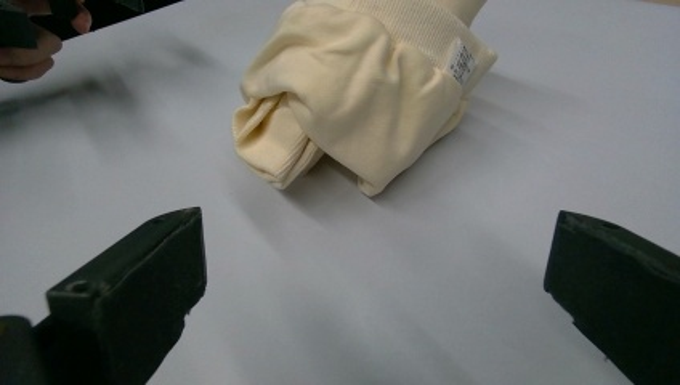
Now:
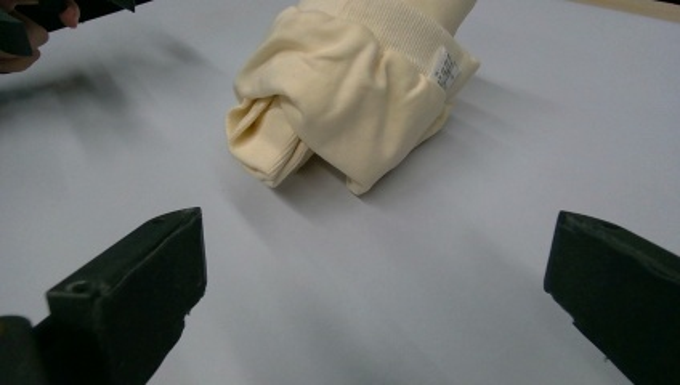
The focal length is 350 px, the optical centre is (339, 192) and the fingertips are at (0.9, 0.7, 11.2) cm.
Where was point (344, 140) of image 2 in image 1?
[355, 138]
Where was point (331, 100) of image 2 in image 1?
[341, 96]
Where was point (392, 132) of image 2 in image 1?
[405, 129]
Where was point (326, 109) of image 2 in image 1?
[336, 106]
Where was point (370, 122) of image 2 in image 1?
[382, 119]
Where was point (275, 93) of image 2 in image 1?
[282, 91]
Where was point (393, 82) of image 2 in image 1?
[406, 76]
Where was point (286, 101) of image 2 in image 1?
[294, 99]
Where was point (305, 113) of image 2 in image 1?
[314, 110]
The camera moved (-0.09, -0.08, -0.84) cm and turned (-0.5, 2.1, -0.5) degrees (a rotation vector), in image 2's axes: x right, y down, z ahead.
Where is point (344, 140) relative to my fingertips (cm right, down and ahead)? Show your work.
In image 1: (355, 138)
Lens distortion: small
Without the rotation = (355, 138) rotated by (0.5, -2.1, 0.5) degrees = (343, 135)
Parallax in y = 135 - 140 = -5 px, too small to triangulate
Depth by eye ≈ 16.9 cm
Right of the camera = (x - centre x) · depth / focal length = (344 - 339) · 16.9 / 350 = 0.2 cm
Down from the camera = (y - centre y) · depth / focal length = (140 - 192) · 16.9 / 350 = -2.5 cm
From the fingertips = (right, down, depth) - fingertips = (0.2, -2.5, 16.9) - (0.9, 0.7, 11.2) = (-0.7, -3.2, 5.7) cm
Between the fingers? no
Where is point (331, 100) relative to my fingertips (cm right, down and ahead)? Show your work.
In image 1: (341, 96)
Lens distortion: small
Without the rotation = (341, 96) rotated by (0.5, -2.1, 0.5) degrees = (329, 93)
Parallax in y = 93 - 100 = -7 px, too small to triangulate
Depth by eye ≈ 16.1 cm
Right of the camera = (x - centre x) · depth / focal length = (331 - 339) · 16.1 / 350 = -0.4 cm
Down from the camera = (y - centre y) · depth / focal length = (100 - 192) · 16.1 / 350 = -4.2 cm
From the fingertips = (right, down, depth) - fingertips = (-0.4, -4.2, 16.1) - (0.9, 0.7, 11.2) = (-1.3, -4.9, 4.9) cm
Between the fingers? no
